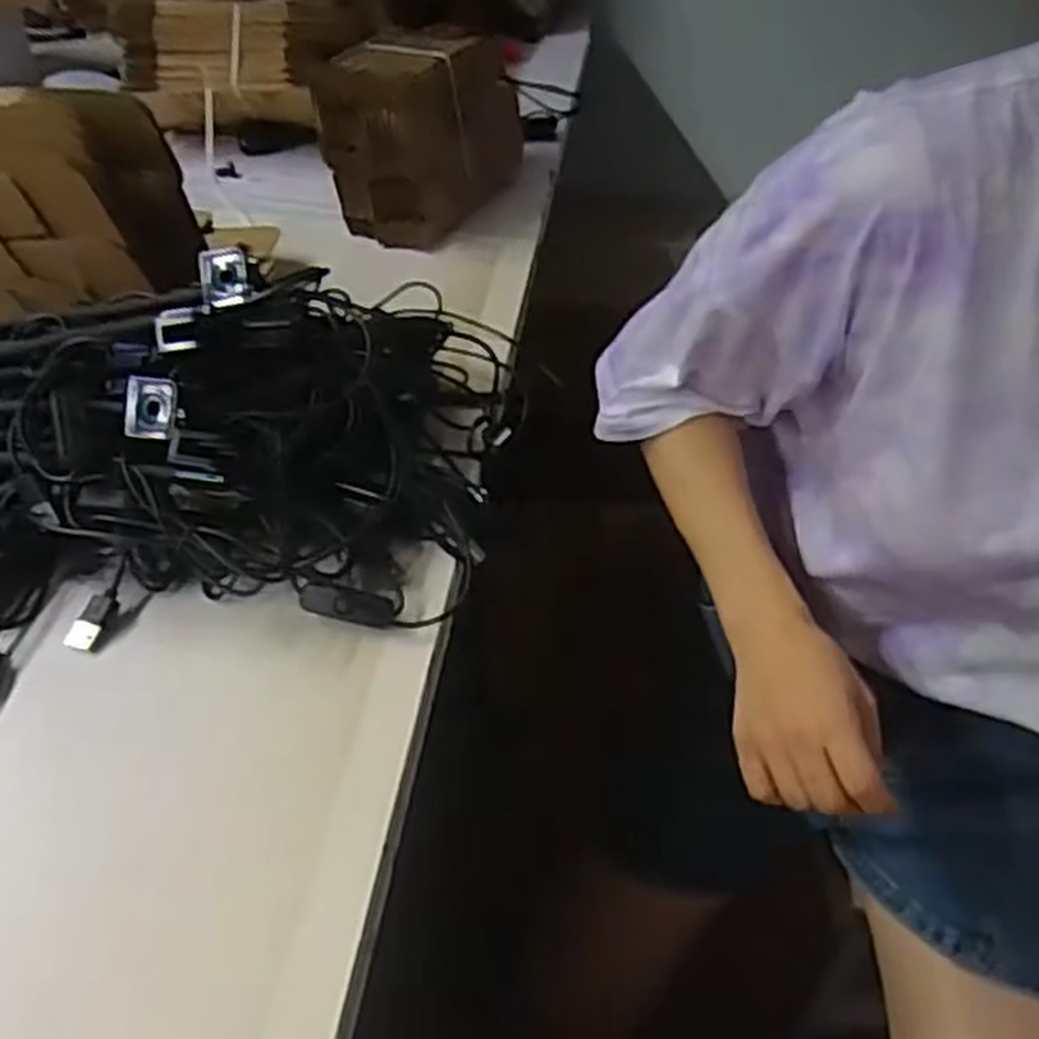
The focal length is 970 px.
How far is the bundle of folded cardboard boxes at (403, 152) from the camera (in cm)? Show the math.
Edge pixels: (417, 31), (417, 250)
Real size ≈ 19.2 cm
Apparent size = 250 - 31 = 219 px
Depth = focal length × real size / apparent size = 970 × 19.2 / 219 = 85.0 cm
